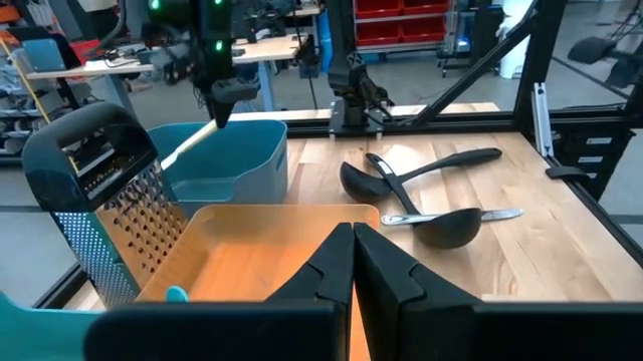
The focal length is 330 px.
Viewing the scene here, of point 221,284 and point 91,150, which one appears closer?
point 91,150

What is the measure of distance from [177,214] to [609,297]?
1.716 feet

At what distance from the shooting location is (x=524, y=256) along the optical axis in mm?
425

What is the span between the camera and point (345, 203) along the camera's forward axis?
0.56 m

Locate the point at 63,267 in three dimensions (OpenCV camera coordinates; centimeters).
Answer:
(-138.2, 44.4, 170.8)

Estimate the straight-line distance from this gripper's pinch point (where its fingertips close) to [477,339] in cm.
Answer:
7.4

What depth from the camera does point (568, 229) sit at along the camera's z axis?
458 mm

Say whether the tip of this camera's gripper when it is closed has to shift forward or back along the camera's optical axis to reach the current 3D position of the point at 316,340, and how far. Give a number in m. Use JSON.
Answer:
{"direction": "back", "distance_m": 0.074}

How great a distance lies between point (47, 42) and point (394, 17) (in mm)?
3436

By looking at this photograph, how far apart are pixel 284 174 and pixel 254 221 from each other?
0.11 meters

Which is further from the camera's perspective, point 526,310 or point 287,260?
point 287,260

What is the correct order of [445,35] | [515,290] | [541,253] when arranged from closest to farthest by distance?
[515,290] → [541,253] → [445,35]

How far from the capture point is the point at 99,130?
32.6 cm

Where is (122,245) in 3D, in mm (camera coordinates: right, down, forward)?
(-205, 62, 327)

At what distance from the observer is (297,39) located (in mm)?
2305

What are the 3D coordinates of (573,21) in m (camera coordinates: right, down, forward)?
(3.302, -2.155, 4.273)

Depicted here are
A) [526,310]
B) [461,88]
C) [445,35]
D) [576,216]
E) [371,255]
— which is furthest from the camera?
[445,35]

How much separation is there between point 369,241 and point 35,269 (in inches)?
89.93

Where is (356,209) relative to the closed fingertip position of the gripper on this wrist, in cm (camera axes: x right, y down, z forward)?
(3.3, 1.5, 32.8)

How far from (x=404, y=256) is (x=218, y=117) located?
46.5 cm

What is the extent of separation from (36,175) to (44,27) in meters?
2.56

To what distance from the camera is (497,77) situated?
3.45 m

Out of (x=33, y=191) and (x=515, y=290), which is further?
(x=515, y=290)

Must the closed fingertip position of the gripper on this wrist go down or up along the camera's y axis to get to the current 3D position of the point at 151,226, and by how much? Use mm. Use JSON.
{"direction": "down", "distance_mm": 30}

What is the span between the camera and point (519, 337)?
0.118ft

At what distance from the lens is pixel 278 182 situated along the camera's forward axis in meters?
0.51

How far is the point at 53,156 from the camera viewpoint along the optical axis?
0.891 feet
